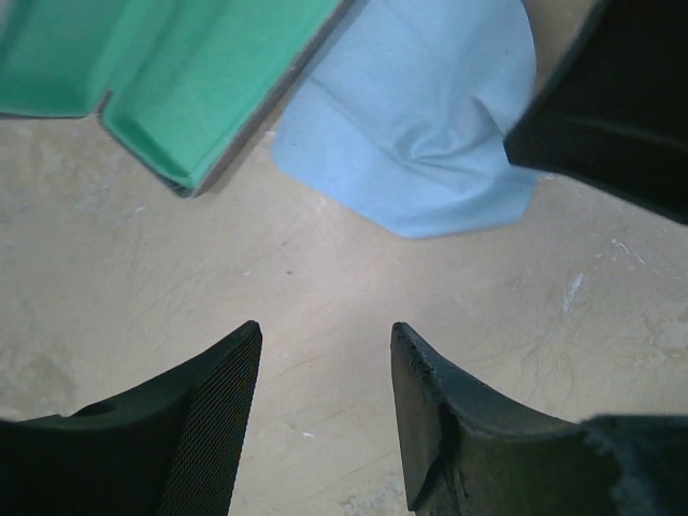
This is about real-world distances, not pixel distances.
The direct distance between pixel (604, 209) and pixel (291, 33) works out to 179 mm.
From the viewpoint of this photo, pixel (291, 33) is 201 mm away.
Measured from the camera, pixel (526, 329) is 239 mm away.
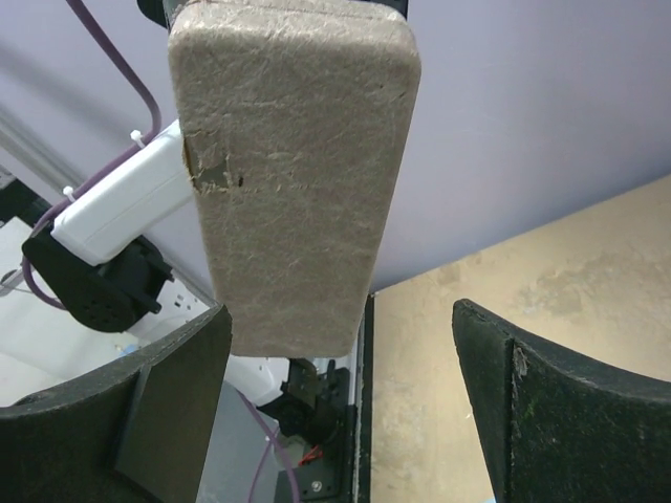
The direct distance between pixel (81, 113) and pixel (477, 482) works out to 762 mm.
From the viewpoint of this photo, pixel (438, 304) is 684 mm away.
Measured from the camera, pixel (477, 482) is 464 mm away.
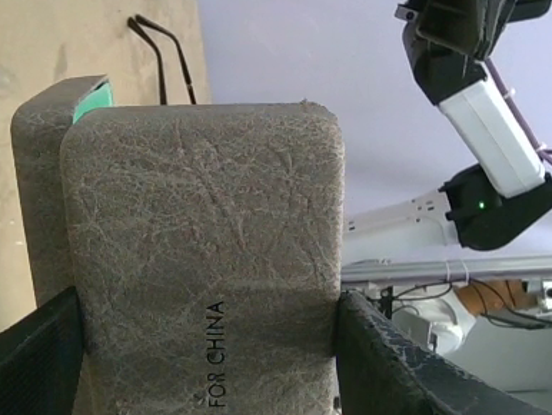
The direct distance between pixel (291, 146) and pixel (332, 176) works out to 12 mm.
From the viewpoint of this photo, pixel (107, 183) is 124 mm away.
Measured from the camera, pixel (411, 264) is 1161 mm away.
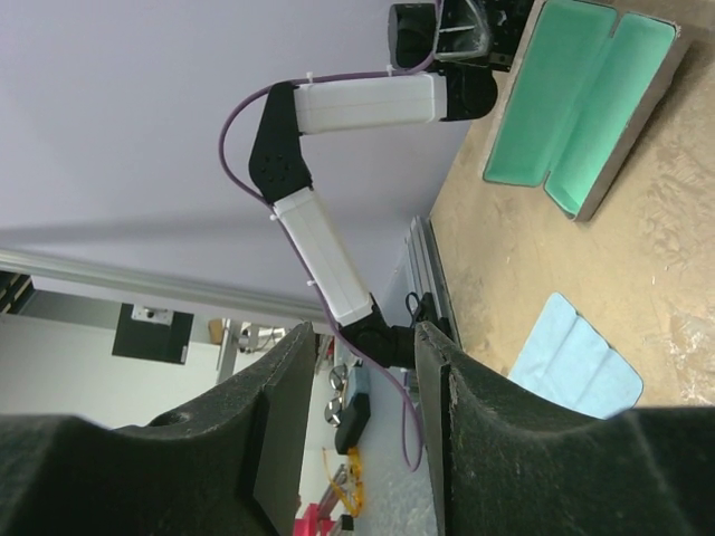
The direct distance between pixel (258, 479) and pixel (179, 102) works out to 735 mm.
From the viewpoint of this photo, pixel (173, 373) is 2947 mm away.
Measured from the camera, pixel (258, 479) is 81 mm away.
